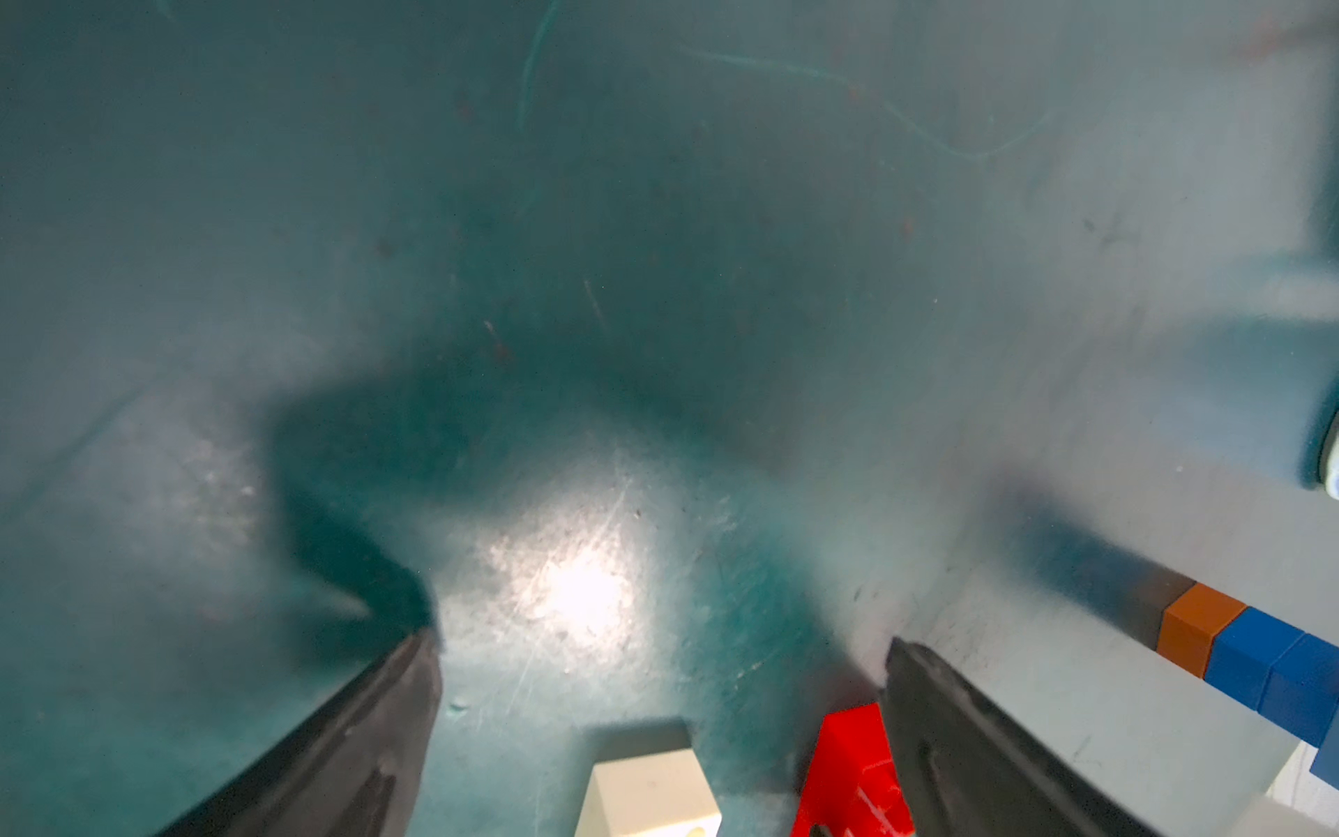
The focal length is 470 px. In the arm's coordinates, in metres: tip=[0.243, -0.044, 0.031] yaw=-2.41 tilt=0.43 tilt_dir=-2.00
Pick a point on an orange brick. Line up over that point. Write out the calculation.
Orange brick: at (1197, 617)
Going straight down, the gripper lands at: (627, 598)
Gap right in the picture ≈ 0.300 m
Gap up in the picture ≈ -0.094 m
Picture right, in the arm's axes = (cos(yaw), sin(yaw)) = (cos(-2.41), sin(-2.41)) = (-0.744, -0.668)
Picture up, in the arm's axes = (-sin(yaw), cos(yaw)) = (0.668, -0.744)
Move = gap right · picture right + gap up · picture up = 0.300 · (-0.744, -0.668) + (-0.094) · (0.668, -0.744) = (-0.286, -0.130) m
New position = tip + move = (0.243, -0.044) + (-0.286, -0.130) = (-0.043, -0.174) m
Distance to move = √((-0.286)² + (-0.130)²) = 0.314 m
Lined up before the move (within 0.02 m)? 0.314 ≥ 0.02, so no
